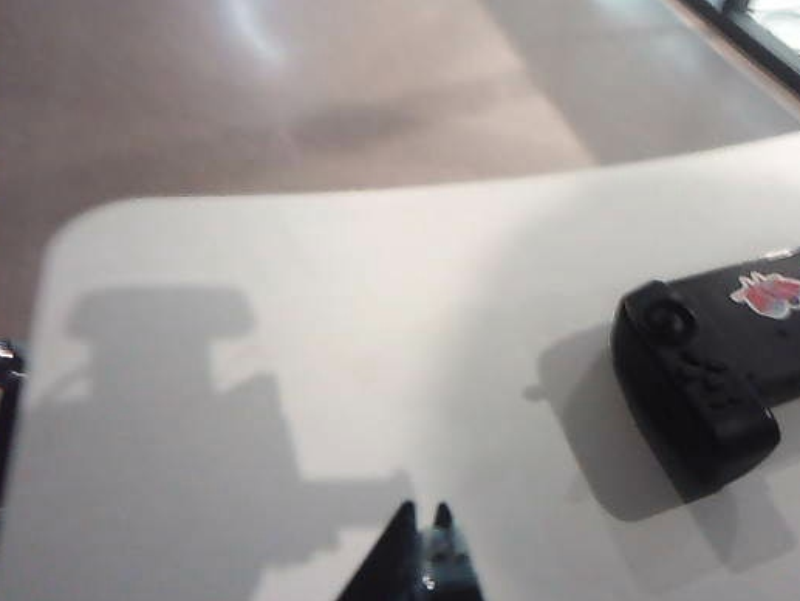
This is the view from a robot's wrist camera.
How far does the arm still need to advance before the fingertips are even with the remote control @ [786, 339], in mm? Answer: About 245 mm, forward only.
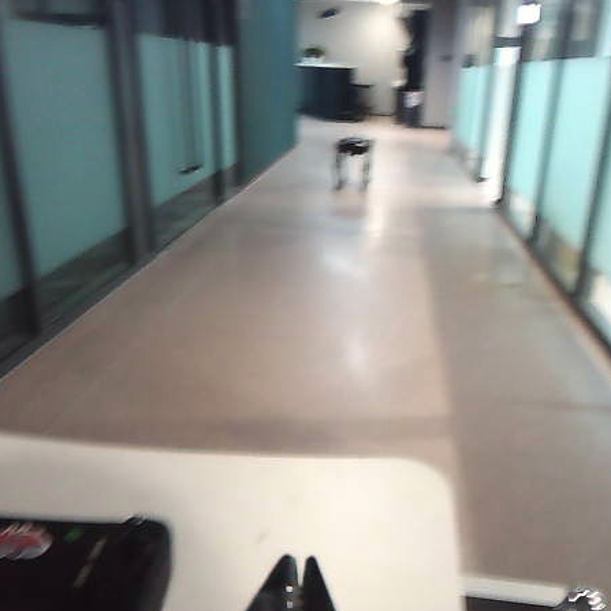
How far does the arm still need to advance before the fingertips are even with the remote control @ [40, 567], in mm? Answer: About 209 mm, forward only.
